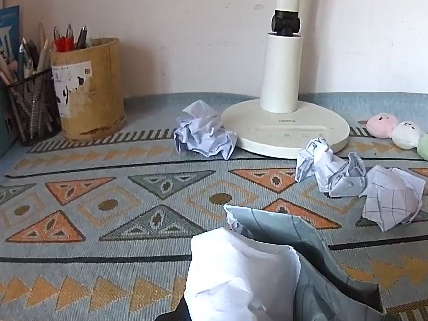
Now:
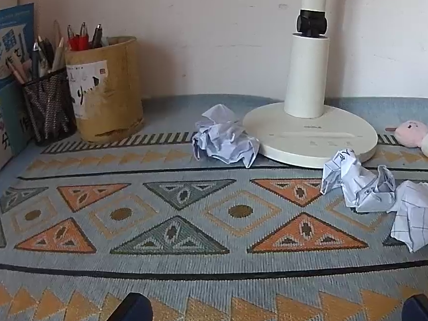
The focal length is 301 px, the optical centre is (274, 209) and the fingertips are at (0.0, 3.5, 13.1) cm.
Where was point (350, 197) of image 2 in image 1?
[323, 183]
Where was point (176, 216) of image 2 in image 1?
[161, 205]
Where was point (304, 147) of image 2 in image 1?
[280, 139]
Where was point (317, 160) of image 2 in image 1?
[292, 150]
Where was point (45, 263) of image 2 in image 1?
[36, 253]
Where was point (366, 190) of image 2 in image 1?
[337, 175]
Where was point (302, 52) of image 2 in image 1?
[277, 50]
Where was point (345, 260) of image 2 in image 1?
[319, 239]
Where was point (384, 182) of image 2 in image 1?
[355, 168]
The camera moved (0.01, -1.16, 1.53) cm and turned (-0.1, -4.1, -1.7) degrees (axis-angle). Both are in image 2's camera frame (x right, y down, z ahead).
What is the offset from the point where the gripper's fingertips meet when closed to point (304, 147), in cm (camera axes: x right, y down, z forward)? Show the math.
Match in image 1: (280, 139)
Lens distortion: small
Corrected for the turn = (280, 139) rotated by (0.1, 4.1, 1.7) degrees = (304, 139)
Parallax in y = 139 - 147 = -8 px, too small to triangulate
Depth ≈ 28.8 cm
Right of the camera ≈ 3.0 cm
Down from the camera ≈ -6.1 cm
Offset = (right, down, depth) - fingertips = (3.0, -6.1, 28.8) - (0.0, 3.5, 13.1) = (3.0, -9.6, 15.7) cm
Would closing now pinch that exact spot? no
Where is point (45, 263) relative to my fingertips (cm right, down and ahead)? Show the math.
Match in image 1: (36, 253)
Lens distortion: too large to triangulate
Depth ≈ 17.2 cm
Right of the camera ≈ -16.9 cm
Down from the camera ≈ 4.0 cm
Offset = (right, down, depth) - fingertips = (-16.9, 4.0, 17.2) - (0.0, 3.5, 13.1) = (-16.9, 0.5, 4.1) cm
Would closing now pinch that exact spot? no
